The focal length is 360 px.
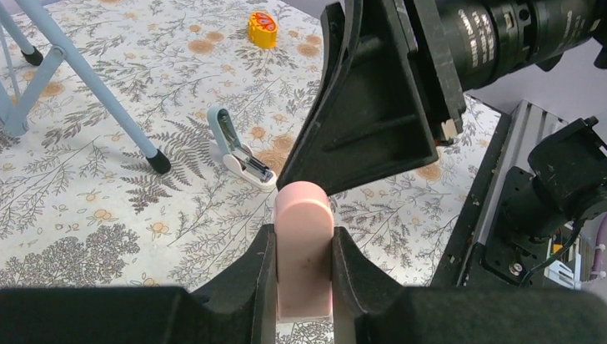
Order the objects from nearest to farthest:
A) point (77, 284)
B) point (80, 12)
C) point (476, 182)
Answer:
point (77, 284)
point (476, 182)
point (80, 12)

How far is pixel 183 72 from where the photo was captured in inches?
21.35

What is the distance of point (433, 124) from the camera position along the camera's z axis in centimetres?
17.9

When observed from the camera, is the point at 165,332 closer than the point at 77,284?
Yes

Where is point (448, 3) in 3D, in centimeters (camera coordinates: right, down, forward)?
(7.5, -8.7, 18.5)

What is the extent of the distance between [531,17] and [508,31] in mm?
16

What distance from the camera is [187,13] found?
2.125ft

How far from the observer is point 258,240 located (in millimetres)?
121

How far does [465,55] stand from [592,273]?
0.417 metres

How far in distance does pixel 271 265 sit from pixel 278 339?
0.253 meters

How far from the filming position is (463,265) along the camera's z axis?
0.412 metres

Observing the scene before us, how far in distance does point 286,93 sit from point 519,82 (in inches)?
17.41

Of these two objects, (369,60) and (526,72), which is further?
(526,72)

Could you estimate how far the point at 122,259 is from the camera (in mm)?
345

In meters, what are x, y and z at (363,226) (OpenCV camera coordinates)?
(0.070, 0.065, 0.418)

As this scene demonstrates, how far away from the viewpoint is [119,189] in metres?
0.395

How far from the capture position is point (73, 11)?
0.592 meters

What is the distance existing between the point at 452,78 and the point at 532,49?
0.199ft

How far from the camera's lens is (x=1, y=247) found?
0.332 meters

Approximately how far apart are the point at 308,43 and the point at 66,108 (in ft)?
1.304

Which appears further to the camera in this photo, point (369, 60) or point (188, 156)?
point (188, 156)

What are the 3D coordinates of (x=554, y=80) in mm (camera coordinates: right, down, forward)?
(447, -163, 625)

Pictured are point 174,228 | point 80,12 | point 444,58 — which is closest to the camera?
point 444,58
